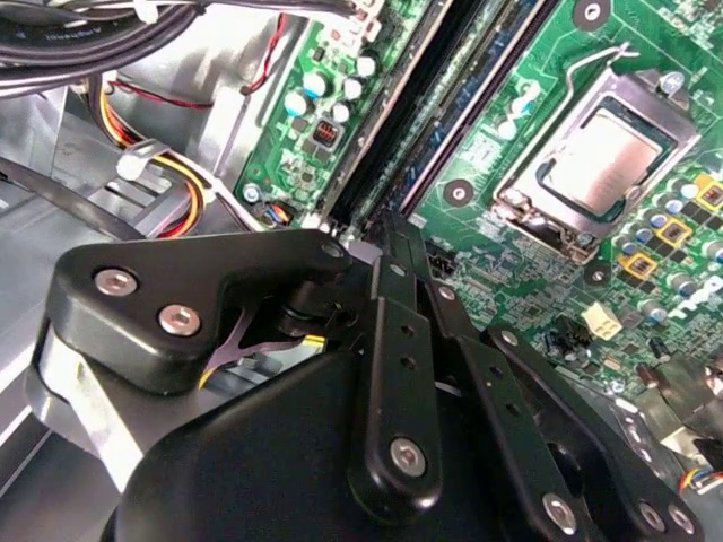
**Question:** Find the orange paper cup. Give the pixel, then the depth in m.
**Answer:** can't see any orange paper cup

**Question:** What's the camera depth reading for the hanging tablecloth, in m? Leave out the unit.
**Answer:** no hanging tablecloth visible

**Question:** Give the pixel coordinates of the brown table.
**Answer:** not in the image

